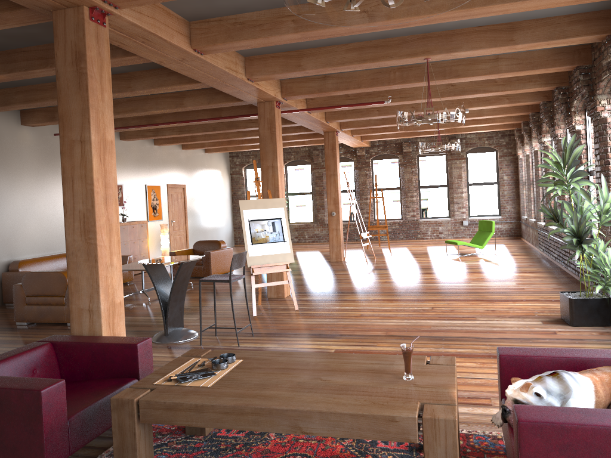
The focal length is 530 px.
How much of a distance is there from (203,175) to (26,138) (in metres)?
7.06

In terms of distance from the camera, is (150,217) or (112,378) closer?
(112,378)

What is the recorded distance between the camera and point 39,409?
281 cm

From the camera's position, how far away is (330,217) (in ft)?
41.1

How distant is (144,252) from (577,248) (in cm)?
956

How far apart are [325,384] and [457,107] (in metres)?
4.10

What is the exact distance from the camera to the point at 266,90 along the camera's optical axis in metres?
7.52

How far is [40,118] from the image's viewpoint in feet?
30.8

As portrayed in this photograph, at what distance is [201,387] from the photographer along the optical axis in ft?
9.38

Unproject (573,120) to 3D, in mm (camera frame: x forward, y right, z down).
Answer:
(8312, 4218, -1319)

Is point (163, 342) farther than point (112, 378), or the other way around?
point (163, 342)

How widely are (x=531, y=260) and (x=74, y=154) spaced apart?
9618mm

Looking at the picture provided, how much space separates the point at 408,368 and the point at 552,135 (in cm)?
857

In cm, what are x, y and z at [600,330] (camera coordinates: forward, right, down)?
(555, 310, 132)

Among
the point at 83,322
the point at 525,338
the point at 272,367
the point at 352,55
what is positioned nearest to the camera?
the point at 272,367

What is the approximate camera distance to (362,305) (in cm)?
744

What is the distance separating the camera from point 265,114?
8.26m

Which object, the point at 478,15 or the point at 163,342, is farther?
the point at 163,342

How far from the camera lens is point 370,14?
243 centimetres

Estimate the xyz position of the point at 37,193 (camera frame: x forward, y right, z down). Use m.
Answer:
(9.82, -4.98, -0.21)

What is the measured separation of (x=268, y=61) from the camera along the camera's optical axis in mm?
6677

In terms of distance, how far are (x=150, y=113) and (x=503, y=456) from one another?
7695mm

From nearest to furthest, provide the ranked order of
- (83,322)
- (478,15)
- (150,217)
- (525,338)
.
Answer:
(83,322) < (478,15) < (525,338) < (150,217)
